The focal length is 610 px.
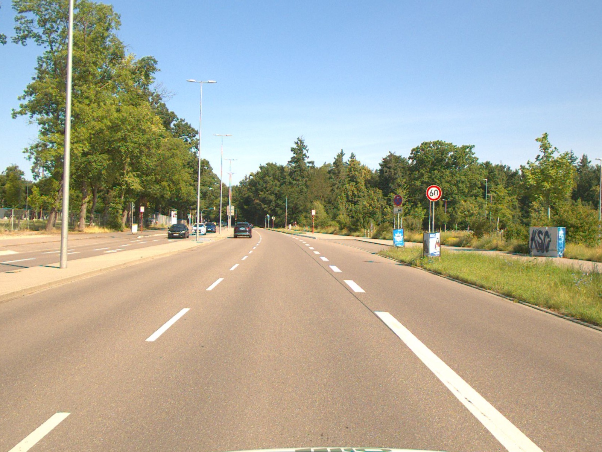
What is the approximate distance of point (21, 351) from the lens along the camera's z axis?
729 cm

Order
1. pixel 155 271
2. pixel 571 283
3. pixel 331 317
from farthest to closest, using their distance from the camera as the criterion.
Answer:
pixel 155 271, pixel 571 283, pixel 331 317

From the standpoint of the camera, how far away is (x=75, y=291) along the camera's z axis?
13.4 metres

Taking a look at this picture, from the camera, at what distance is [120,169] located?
67.5 m

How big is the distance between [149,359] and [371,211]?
240ft

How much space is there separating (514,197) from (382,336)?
3560cm

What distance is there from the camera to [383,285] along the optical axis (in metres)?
15.7

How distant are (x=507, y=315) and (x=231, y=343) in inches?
220

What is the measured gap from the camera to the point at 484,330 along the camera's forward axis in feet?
30.3

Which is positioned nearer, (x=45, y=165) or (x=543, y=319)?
(x=543, y=319)

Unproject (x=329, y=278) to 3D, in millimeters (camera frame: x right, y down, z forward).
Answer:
(801, 1416, 17287)

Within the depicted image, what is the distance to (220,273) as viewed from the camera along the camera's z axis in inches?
725

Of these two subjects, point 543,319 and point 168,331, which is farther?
point 543,319

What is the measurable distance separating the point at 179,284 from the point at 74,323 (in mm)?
5883

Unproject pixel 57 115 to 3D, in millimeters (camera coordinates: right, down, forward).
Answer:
(-23033, -9914, 57815)

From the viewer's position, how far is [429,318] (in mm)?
10255

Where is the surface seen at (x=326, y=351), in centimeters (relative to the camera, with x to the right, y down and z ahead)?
(30, 145, 738)

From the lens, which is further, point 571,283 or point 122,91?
point 122,91

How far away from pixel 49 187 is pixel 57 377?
56.0 metres

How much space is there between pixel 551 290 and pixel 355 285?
4.71 meters

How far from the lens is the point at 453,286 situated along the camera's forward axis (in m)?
16.0

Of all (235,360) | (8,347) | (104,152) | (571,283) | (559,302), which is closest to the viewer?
(235,360)

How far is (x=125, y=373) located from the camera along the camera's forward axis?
6265 millimetres
